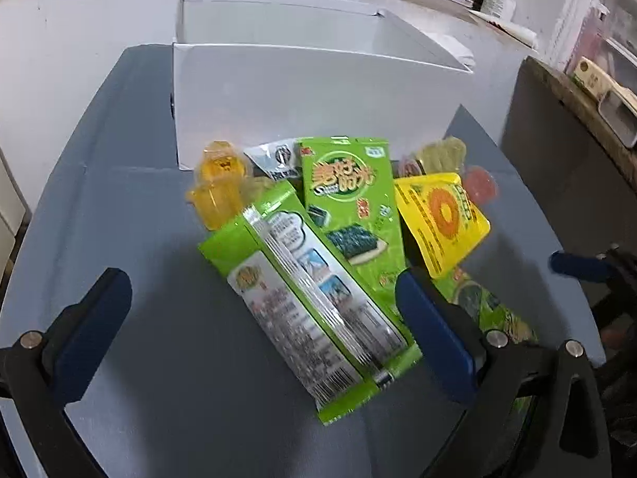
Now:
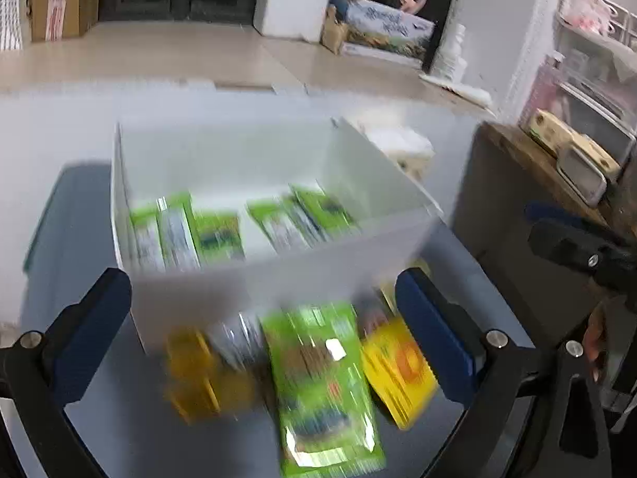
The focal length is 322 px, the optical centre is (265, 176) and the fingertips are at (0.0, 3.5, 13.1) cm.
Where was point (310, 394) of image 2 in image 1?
[338, 208]
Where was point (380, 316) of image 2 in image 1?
[415, 168]
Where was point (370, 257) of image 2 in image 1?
[407, 104]
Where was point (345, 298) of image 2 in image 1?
[383, 137]
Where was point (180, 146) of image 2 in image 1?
[238, 15]
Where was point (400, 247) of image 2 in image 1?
[437, 106]
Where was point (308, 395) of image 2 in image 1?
[336, 208]
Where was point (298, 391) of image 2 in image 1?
[326, 203]
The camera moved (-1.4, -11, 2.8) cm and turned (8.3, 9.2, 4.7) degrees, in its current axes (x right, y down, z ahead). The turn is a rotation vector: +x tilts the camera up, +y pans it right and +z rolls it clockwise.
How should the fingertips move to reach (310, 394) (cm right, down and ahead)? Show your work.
In image 1: (338, 208)
Lens distortion: too large to triangulate
Estimated depth ≈ 20.0 cm
Right of the camera ≈ 3.4 cm
Down from the camera ≈ 16.3 cm
From the fingertips = (right, down, depth) - fingertips = (3.4, 16.3, 20.0) - (0.0, 3.5, 13.1) = (3.4, 12.8, 6.9) cm
Would the fingertips close on that exact spot? no
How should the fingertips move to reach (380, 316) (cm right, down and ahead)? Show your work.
In image 1: (415, 168)
Lens distortion: too large to triangulate
Estimated depth ≈ 27.5 cm
Right of the camera ≈ 11.0 cm
Down from the camera ≈ 13.4 cm
From the fingertips = (right, down, depth) - fingertips = (11.0, 13.4, 27.5) - (0.0, 3.5, 13.1) = (11.0, 9.9, 14.4) cm
Would the fingertips close on that exact spot? no
